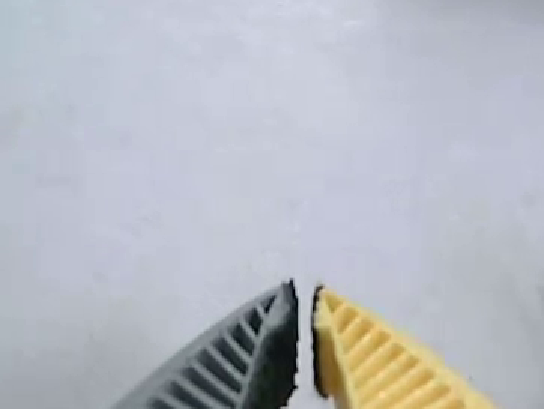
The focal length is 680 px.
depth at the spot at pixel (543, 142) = 0.302 m
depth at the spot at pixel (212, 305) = 0.255 m
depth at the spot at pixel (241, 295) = 0.258 m
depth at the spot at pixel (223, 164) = 0.305 m
